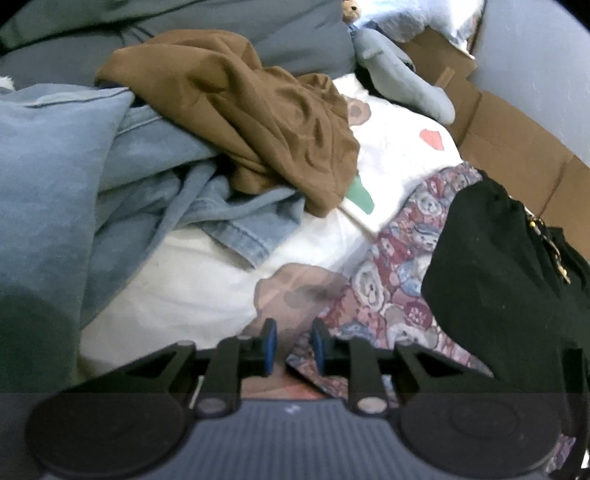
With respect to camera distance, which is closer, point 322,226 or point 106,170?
point 106,170

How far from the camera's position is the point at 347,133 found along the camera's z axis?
1.099 ft

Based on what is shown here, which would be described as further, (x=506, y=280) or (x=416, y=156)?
(x=416, y=156)

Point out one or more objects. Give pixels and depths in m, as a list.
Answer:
- shorts [461, 280]: 0.250 m
- brown garment [251, 110]: 0.189 m

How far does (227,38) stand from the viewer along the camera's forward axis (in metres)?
0.239

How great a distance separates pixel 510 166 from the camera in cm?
56.7

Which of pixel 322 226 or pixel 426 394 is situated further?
pixel 322 226

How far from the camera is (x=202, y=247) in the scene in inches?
8.86

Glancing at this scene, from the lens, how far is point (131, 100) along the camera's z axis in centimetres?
13.5

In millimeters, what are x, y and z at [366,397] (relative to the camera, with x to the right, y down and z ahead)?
(19, 38, 63)

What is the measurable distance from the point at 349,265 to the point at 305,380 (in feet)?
0.367

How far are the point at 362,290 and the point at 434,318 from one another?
7.4cm

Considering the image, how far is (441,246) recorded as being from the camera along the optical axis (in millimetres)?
277

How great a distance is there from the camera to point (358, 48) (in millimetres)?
486

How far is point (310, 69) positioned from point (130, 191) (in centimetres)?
45.4

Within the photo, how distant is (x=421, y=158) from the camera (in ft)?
1.385

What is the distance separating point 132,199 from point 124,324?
0.094 m

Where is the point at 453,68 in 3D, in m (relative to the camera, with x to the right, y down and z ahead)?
(0.462, -0.550, 0.552)
